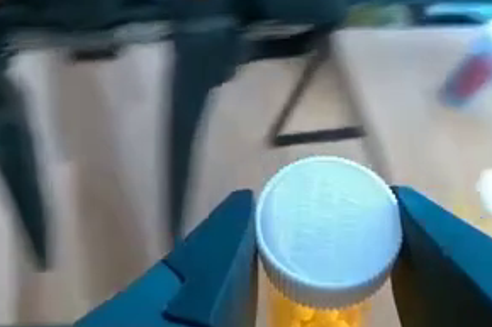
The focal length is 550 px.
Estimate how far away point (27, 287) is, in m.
0.360
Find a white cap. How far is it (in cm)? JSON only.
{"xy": [328, 226], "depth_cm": 9.6}
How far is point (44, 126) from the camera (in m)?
0.423
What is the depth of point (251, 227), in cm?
8.8
